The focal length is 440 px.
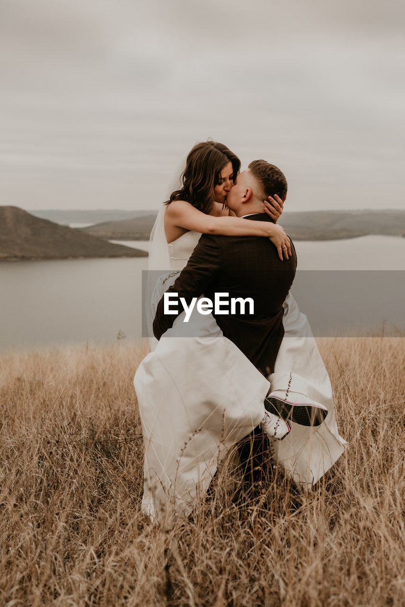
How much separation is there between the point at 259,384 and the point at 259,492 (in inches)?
25.9

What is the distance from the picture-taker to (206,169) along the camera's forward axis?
320 centimetres

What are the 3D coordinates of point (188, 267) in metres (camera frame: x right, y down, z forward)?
(-0.08, -0.21, 2.53)

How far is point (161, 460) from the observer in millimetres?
2459

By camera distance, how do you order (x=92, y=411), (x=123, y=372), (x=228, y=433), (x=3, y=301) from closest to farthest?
1. (x=228, y=433)
2. (x=92, y=411)
3. (x=123, y=372)
4. (x=3, y=301)

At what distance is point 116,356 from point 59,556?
442cm

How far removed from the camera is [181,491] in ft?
8.02

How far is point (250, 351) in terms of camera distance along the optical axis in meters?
2.71

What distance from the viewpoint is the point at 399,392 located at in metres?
4.01

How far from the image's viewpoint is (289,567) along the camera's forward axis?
186cm

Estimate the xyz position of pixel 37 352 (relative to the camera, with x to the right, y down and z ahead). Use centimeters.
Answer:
(-328, 96, 873)

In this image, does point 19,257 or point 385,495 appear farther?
point 19,257

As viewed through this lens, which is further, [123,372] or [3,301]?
[3,301]

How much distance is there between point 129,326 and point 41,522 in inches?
439

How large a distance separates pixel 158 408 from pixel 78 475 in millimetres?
883

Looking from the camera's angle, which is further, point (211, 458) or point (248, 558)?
point (211, 458)

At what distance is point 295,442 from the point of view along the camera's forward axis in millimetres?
2707

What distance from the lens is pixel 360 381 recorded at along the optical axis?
412 cm

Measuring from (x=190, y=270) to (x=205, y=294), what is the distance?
9.8 inches

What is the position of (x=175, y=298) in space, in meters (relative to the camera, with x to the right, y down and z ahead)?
(-0.16, -0.03, 2.57)

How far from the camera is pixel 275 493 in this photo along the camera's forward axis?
2.55m

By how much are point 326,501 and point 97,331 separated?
29.6ft

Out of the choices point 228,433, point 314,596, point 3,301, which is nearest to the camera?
point 314,596
